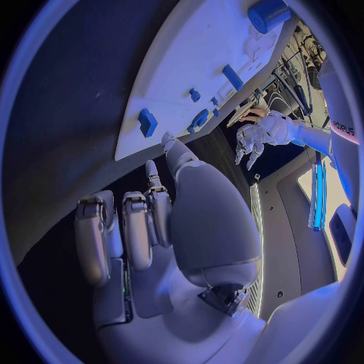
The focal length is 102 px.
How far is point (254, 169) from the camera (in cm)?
231.0
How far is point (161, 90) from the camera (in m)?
0.094
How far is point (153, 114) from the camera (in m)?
0.141
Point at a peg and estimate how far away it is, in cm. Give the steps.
Pixel: (148, 122)
Opposite edges: (141, 110), (152, 133)
Apparent span = √((152 - 141)² + (133 - 110)²) = 25 px
Actual span ≈ 3.0 cm
Distance from the camera = focal length · actual span / apparent span = 102 · 3.0 / 25 = 12.2 cm
